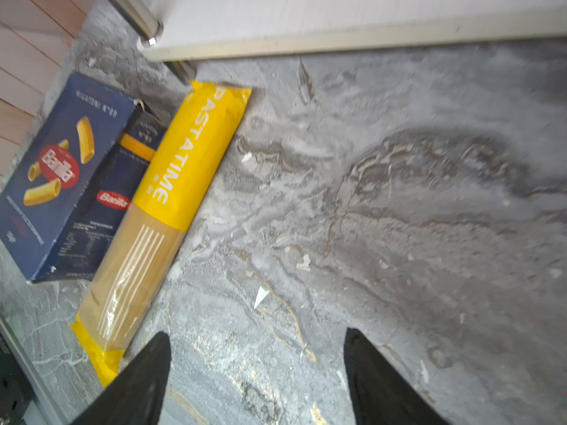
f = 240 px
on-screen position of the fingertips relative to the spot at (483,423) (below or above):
above
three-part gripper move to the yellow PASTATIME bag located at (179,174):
left 2.8 inches, up 0.3 inches and forward 6.5 inches
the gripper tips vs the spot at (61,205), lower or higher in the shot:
lower
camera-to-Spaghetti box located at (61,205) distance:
9.5 inches
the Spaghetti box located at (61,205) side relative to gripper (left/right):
left
